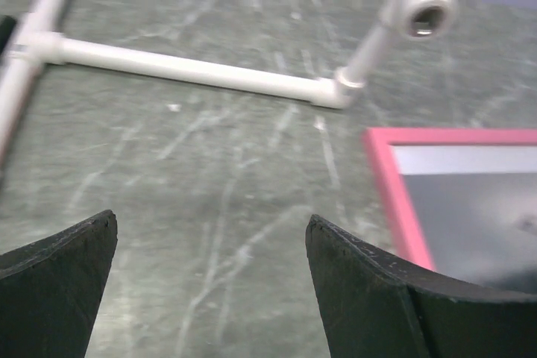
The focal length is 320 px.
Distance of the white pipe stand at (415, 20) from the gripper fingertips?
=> Something like 0.248 meters.
